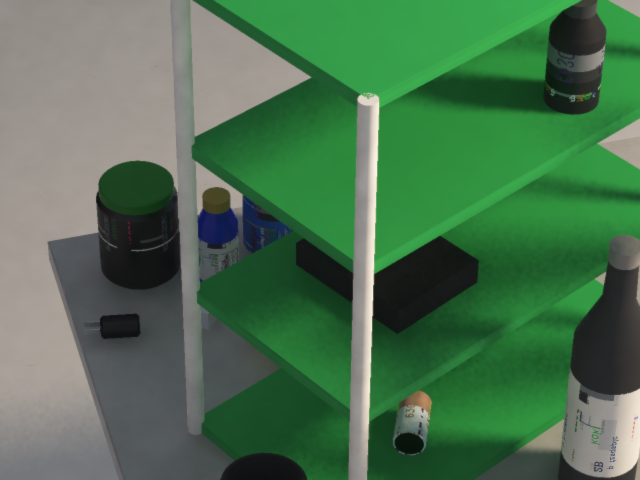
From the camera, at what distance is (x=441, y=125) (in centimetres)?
199.6

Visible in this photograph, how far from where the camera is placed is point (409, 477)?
213.4 centimetres

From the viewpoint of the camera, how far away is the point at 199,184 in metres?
3.760

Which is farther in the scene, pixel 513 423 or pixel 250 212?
pixel 250 212

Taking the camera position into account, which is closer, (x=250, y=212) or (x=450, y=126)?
(x=450, y=126)

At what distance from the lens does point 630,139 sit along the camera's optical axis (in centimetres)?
259.5

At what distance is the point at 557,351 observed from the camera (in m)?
2.279

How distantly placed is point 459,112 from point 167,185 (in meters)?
0.431

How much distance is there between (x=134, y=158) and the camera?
12.522ft

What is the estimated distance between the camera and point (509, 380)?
7.361ft

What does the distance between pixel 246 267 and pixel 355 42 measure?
38.6cm

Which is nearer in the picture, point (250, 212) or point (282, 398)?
point (282, 398)

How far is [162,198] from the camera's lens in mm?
2307

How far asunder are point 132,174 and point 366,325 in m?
0.548

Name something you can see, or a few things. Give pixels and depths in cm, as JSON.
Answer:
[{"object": "charger", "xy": [115, 326], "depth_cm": 229.6}, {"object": "bottle", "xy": [217, 233], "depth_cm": 231.3}]

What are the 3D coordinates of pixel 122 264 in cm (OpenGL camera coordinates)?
(-21.4, -2.7, -234.5)

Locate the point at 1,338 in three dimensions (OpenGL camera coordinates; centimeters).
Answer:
(-50.8, -15.7, -344.5)

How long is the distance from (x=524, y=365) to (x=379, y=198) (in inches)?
16.58
